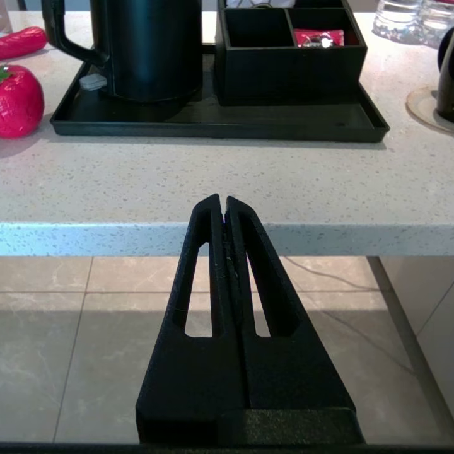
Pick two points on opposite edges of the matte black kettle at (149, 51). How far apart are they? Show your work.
True size ~ 16.5 cm
Endpoints: (62, 51), (201, 51)
Size in pixels = 201 - 62 = 139 px
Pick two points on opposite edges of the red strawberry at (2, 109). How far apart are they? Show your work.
True size ~ 7.1 cm
Endpoints: (2, 65), (2, 137)
Size in pixels = 137 - 65 = 72 px
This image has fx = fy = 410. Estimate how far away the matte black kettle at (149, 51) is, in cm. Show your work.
Depth = focal length * true size / size in pixels = 410 * 16.5 / 139 = 48.7 cm
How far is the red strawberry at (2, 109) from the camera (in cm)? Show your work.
Depth = focal length * true size / size in pixels = 410 * 7.1 / 72 = 40.4 cm
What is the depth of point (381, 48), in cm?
64.4
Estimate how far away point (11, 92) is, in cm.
39.7
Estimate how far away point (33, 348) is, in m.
1.305
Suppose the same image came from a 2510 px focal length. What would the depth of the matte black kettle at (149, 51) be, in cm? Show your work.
Depth = focal length * true size / size in pixels = 2510 * 16.5 / 139 = 297.9 cm
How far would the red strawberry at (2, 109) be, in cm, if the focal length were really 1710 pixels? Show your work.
Depth = focal length * true size / size in pixels = 1710 * 7.1 / 72 = 168.6 cm
